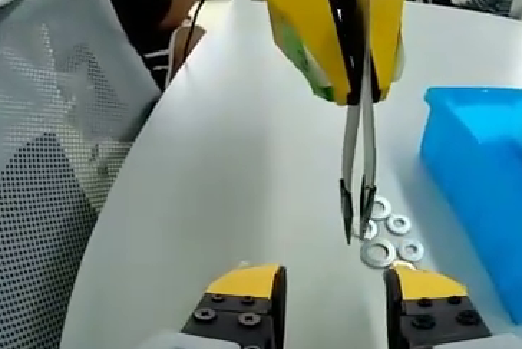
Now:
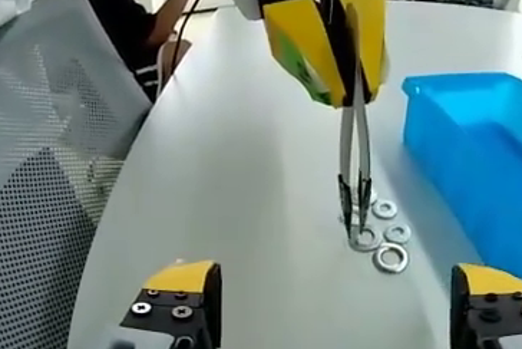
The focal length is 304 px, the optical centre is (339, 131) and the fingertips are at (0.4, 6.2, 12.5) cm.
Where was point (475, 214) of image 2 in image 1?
[490, 238]
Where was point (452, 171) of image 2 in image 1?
[468, 190]
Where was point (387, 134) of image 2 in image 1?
[404, 144]
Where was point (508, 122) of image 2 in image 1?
out of view
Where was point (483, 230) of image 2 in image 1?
[498, 255]
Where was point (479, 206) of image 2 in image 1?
[494, 229]
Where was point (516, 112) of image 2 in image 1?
out of view
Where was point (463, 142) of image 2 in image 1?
[481, 159]
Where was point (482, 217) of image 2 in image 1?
[497, 241]
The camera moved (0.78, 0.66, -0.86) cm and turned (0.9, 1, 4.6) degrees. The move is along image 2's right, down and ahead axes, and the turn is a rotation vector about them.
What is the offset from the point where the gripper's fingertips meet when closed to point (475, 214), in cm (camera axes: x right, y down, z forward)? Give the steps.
Match in image 1: (490, 238)
Lens distortion: too large to triangulate
Estimated depth ≈ 15.3 cm
Right of the camera ≈ 7.6 cm
Down from the camera ≈ 4.7 cm
From the fingertips = (right, down, depth) − fingertips = (7.6, 4.7, 15.3) − (0.4, 6.2, 12.5) = (7.2, -1.5, 2.8) cm
If I closed now, would that point be between the fingertips? no
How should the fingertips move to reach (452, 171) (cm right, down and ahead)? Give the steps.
Match in image 1: (468, 190)
Lens distortion: too large to triangulate
Estimated depth ≈ 17.3 cm
Right of the camera ≈ 6.8 cm
Down from the camera ≈ 2.4 cm
From the fingertips = (right, down, depth) − fingertips = (6.8, 2.4, 17.3) − (0.4, 6.2, 12.5) = (6.4, -3.8, 4.8) cm
If I closed now, would that point be between the fingertips? no
